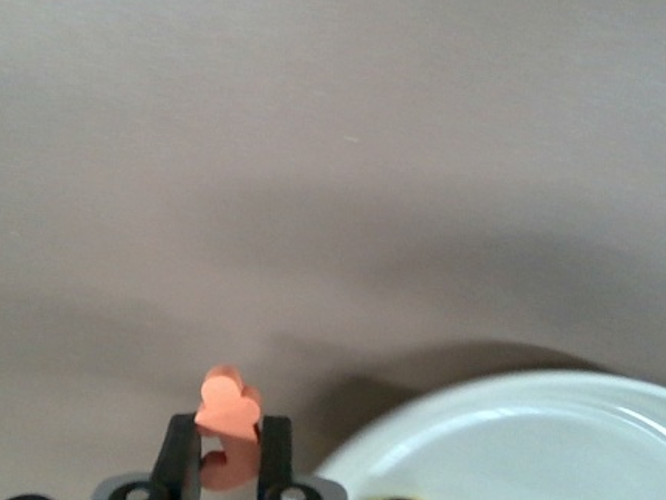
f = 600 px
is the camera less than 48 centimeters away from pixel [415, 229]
yes
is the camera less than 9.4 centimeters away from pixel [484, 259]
no
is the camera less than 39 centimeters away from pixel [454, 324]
yes
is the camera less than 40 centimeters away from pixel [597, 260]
yes
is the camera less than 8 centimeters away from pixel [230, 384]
no
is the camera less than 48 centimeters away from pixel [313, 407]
yes
